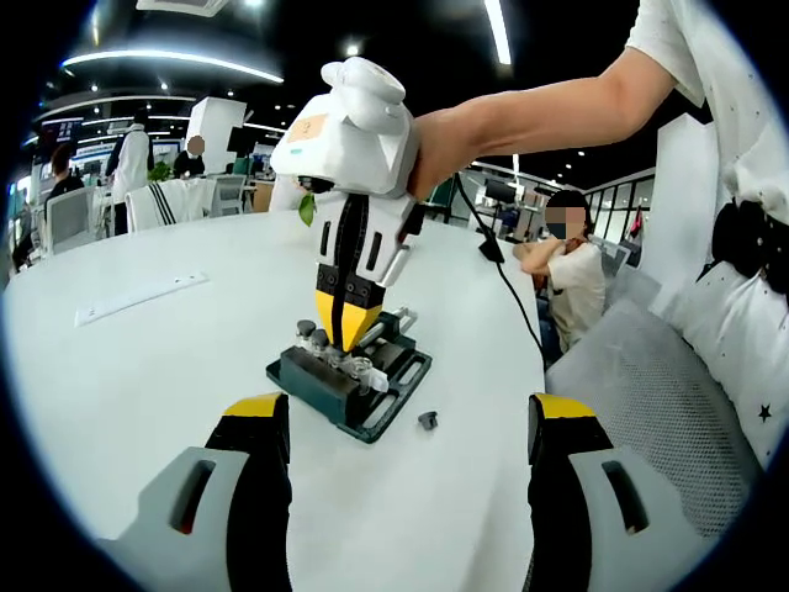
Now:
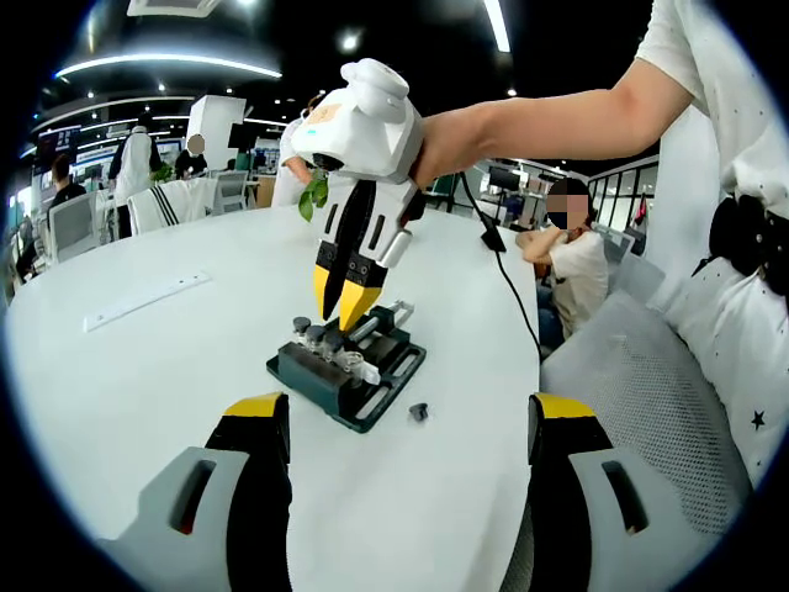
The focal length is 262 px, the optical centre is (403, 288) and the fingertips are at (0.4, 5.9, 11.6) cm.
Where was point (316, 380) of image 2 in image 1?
[321, 386]
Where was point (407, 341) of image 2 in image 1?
[412, 348]
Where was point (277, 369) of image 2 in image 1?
[279, 374]
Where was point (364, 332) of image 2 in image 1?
[369, 338]
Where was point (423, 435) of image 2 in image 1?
[431, 444]
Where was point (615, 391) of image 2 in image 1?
[622, 395]
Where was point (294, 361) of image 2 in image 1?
[297, 366]
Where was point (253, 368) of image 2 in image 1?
[252, 371]
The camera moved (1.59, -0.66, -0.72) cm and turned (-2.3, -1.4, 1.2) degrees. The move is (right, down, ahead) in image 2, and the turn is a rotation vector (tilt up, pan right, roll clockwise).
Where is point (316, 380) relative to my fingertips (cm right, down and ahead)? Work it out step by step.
Same point in image 1: (321, 386)
Lens distortion: too large to triangulate
Depth ≈ 21.1 cm
Right of the camera ≈ -7.7 cm
Down from the camera ≈ 8.1 cm
From the fingertips = (right, down, depth) - fingertips = (-7.7, 8.1, 21.1) - (0.4, 5.9, 11.6) = (-8.1, 2.2, 9.5) cm
If I closed now, would that point be between the fingertips? no
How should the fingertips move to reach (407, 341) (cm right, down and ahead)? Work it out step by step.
Same point in image 1: (412, 348)
Lens distortion: too large to triangulate
Depth ≈ 32.9 cm
Right of the camera = (x - centre x) * depth / focal length = (407 - 403) * 32.9 / 262 = 0.5 cm
Down from the camera = (y - centre y) * depth / focal length = (341 - 288) * 32.9 / 262 = 6.7 cm
From the fingertips = (right, down, depth) - fingertips = (0.5, 6.7, 32.9) - (0.4, 5.9, 11.6) = (0.1, 0.8, 21.3) cm
If I closed now, would that point be between the fingertips? no
